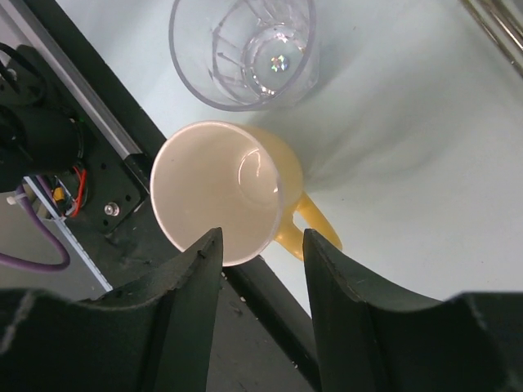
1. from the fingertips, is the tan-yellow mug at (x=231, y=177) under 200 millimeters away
Yes.
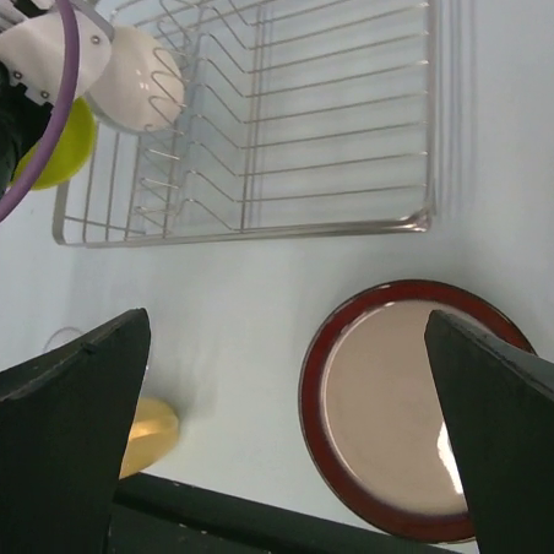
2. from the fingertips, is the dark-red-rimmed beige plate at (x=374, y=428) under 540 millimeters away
Yes.
